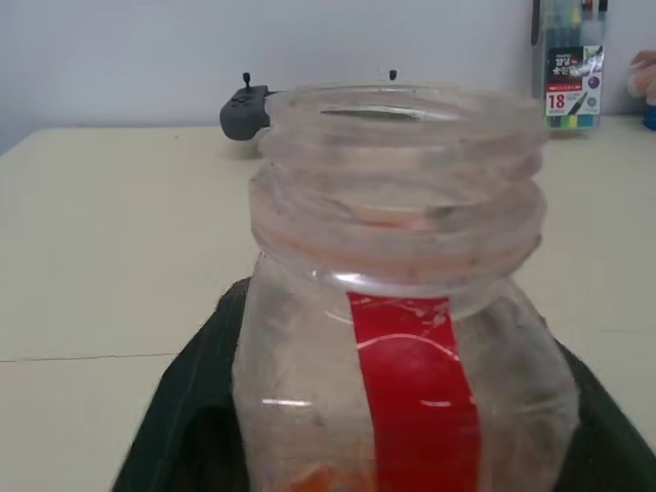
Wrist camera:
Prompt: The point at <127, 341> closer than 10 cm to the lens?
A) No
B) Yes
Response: A)

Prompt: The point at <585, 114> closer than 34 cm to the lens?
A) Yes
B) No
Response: B)

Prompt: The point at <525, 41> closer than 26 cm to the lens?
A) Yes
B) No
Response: B)

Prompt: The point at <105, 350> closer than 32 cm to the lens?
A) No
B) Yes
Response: B)

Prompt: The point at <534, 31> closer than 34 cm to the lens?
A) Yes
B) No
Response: B)

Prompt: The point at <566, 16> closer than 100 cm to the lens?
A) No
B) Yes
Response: B)

